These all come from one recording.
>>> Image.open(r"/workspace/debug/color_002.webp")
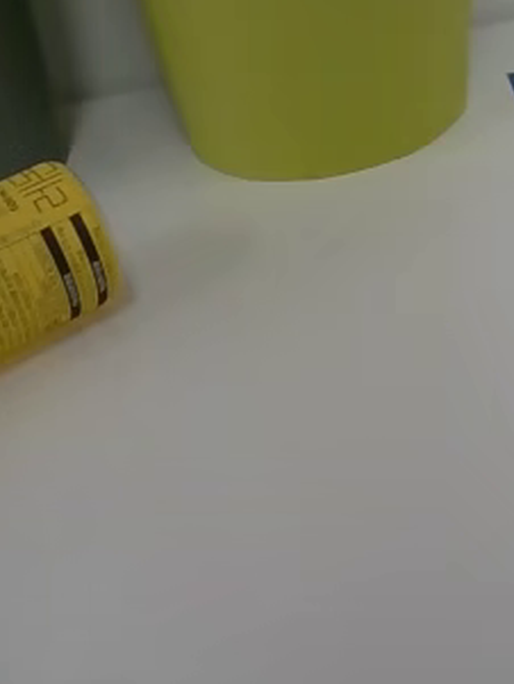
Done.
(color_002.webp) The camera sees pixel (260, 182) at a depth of 474 mm.
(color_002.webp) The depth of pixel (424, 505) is 274 mm.
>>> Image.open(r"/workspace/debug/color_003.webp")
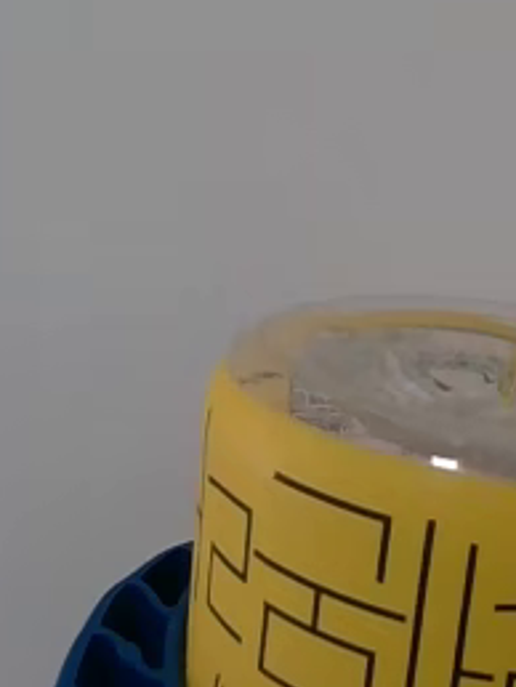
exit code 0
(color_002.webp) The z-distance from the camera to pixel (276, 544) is 273 mm.
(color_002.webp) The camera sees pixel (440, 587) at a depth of 248 mm.
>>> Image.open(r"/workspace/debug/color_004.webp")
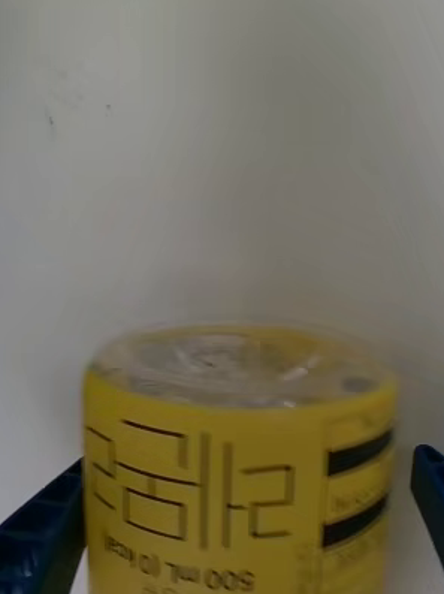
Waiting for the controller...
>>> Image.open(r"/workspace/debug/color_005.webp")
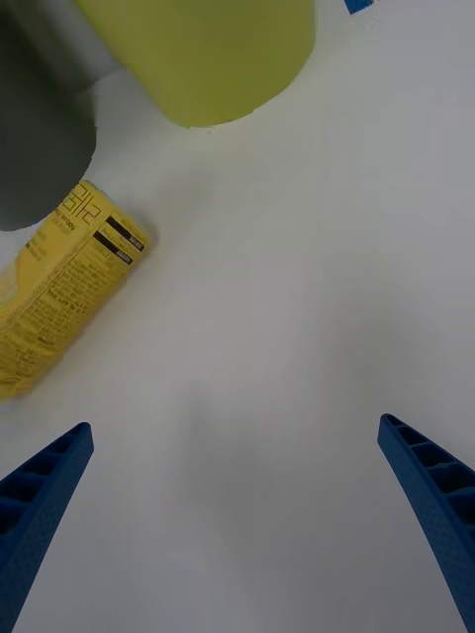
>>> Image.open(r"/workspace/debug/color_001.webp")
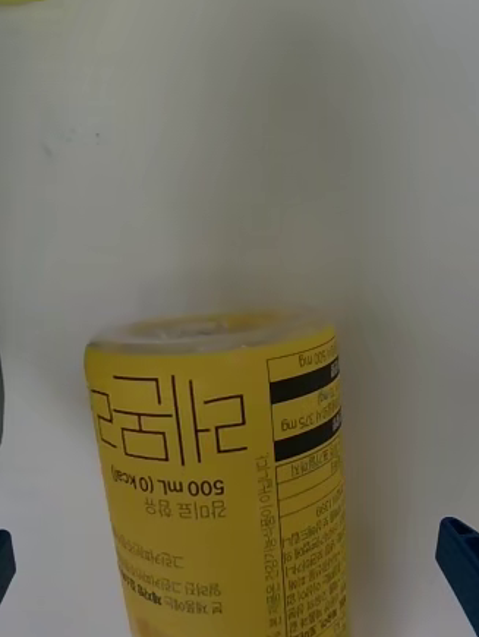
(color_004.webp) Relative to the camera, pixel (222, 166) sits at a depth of 153 mm.
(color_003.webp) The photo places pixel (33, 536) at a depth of 321 mm.
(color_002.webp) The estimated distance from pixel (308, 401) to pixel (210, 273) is 107 mm.
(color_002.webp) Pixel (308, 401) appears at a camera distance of 326 mm.
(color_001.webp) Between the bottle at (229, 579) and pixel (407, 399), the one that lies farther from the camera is pixel (407, 399).
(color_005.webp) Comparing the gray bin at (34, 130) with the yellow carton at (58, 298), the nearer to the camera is the yellow carton.
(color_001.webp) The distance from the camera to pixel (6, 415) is 237 mm.
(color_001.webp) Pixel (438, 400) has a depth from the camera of 156 mm.
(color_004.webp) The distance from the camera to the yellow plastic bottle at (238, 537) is 94 mm.
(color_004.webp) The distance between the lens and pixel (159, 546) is 98 mm.
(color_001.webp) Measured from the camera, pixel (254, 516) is 121 mm away.
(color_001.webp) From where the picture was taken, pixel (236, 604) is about 124 mm away.
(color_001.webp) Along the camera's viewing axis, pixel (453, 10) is 139 mm out.
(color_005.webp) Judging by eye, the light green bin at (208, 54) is 268 mm from the camera.
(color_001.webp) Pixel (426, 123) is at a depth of 146 mm.
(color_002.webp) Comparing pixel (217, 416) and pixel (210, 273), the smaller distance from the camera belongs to pixel (217, 416).
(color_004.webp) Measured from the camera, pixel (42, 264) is 185 mm away.
